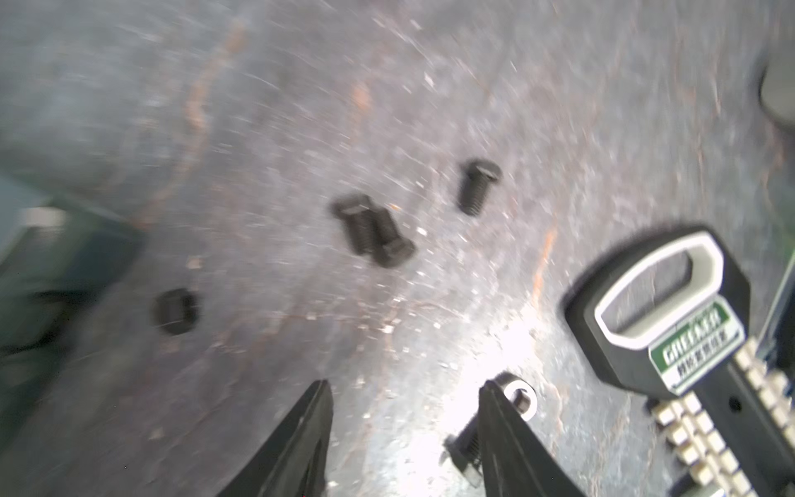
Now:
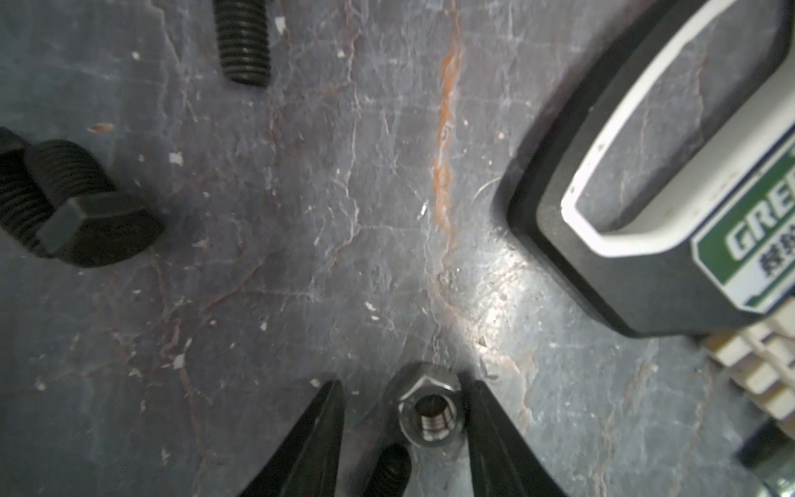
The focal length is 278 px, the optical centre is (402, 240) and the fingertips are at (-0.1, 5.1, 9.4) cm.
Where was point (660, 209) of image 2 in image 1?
[635, 329]
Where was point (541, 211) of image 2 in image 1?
[586, 313]
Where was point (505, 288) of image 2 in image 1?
[559, 347]
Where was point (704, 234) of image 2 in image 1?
[654, 347]
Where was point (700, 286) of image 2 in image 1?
[651, 371]
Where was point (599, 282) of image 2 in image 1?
[608, 355]
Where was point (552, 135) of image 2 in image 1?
[590, 283]
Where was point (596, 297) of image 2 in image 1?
[605, 361]
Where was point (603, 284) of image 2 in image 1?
[609, 355]
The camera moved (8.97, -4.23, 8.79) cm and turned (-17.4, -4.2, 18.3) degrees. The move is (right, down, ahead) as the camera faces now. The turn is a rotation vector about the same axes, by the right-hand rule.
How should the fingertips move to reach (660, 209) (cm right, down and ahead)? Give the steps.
Same point in image 1: (635, 329)
Lens distortion: small, but non-square pixels can throw off triangulation
Estimated depth ≈ 8.7 cm
Right of the camera = (x − centre x) × depth ÷ focal length = (660 − 402) × 8.7 ÷ 278 = 8.1 cm
Down from the camera = (y − centre y) × depth ÷ focal length = (209 − 240) × 8.7 ÷ 278 = -1.0 cm
From the fingertips = (right, down, depth) − fingertips = (8.1, -1.0, 8.7) − (-0.1, 5.1, 9.4) = (8.2, -6.1, -0.7) cm
Is that point where the fingertips would close? no
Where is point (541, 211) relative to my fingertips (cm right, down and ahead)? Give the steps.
Same point in image 1: (586, 313)
Lens distortion: small
Corrected for the turn = (586, 313) rotated by (17.4, 4.2, -18.3) degrees = (617, 162)
Parallax in x = 617 − 541 = 76 px
Pixels from centre = 617 − 402 = 215 px
Depth = (focal length × move right − pixels from centre × move ahead) ÷ parallax = (278 × 8.97 − 215 × 8.79) ÷ 76 = (2493.66 − 1889.85) ÷ 76 = 603.81 ÷ 76 = 7.9 cm
Right of the camera = (x − centre x) × depth ÷ focal length = (541 − 402) × 7.9 ÷ 278 = 4.0 cm
Down from the camera = (y − centre y) × depth ÷ focal length = (211 − 240) × 7.9 ÷ 278 = -0.8 cm
From the fingertips = (right, down, depth) − fingertips = (4.0, -0.8, 7.9) − (-0.1, 5.1, 9.4) = (4.1, -5.9, -1.5) cm
Is that point where the fingertips would close? no
